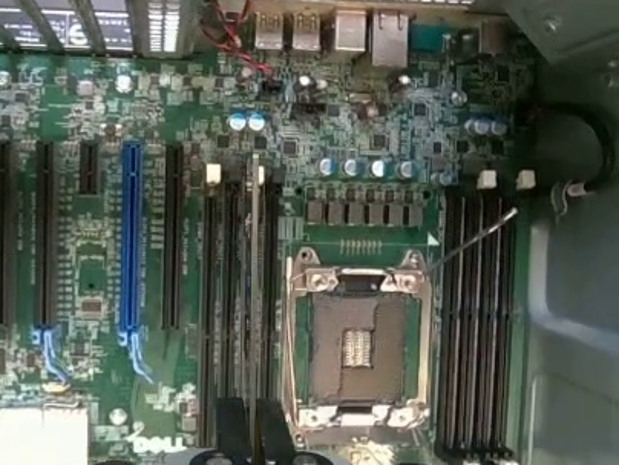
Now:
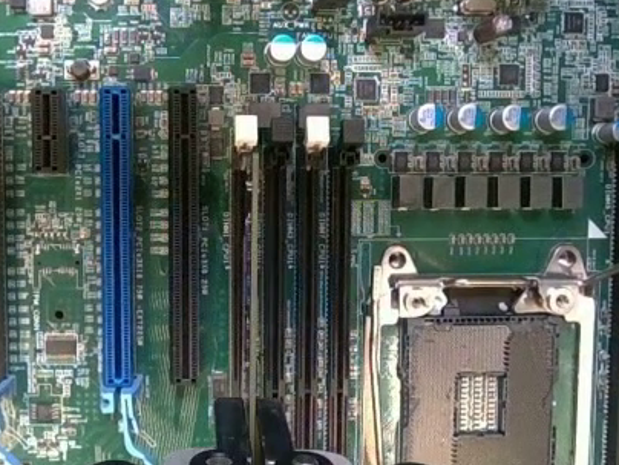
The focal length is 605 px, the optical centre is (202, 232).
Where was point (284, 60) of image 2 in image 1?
[238, 129]
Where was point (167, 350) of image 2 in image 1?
[161, 309]
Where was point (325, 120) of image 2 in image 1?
[263, 168]
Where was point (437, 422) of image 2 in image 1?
[330, 360]
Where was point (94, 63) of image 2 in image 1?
[118, 126]
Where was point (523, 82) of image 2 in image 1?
[388, 145]
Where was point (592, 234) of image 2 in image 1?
[430, 242]
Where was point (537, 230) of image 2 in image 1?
[395, 239]
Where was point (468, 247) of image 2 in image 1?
[352, 249]
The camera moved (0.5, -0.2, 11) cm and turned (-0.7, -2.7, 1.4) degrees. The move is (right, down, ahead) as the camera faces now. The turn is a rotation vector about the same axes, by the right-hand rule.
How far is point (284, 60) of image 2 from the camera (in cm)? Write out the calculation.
Same point in image 1: (238, 129)
Lens distortion: small
Without the rotation = (238, 129) rotated by (0.7, 2.7, -1.4) degrees = (264, 120)
Shift in y = 120 - 60 = 60 px
Pixels from centre = 120 - 232 = -112 px
Depth = (focal length * move down - pixels from centre * move ahead) / shift = (605 * (-0.2) - (-112) * 11) / 60 = (-121 - (-1232)) / 60 = 1111 / 60 = 18.5 cm
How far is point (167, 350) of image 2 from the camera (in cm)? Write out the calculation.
Same point in image 1: (161, 309)
Lens distortion: small
Without the rotation = (161, 309) rotated by (0.7, 2.7, -1.4) degrees = (191, 302)
Shift in y = 302 - 350 = -48 px
Pixels from centre = 302 - 232 = 70 px
Depth = (focal length * move down - pixels from centre * move ahead) / shift = (605 * (-0.2) - 70 * 11) / (-48) = (-121 - 770) / (-48) = -891 / (-48) = 18.6 cm
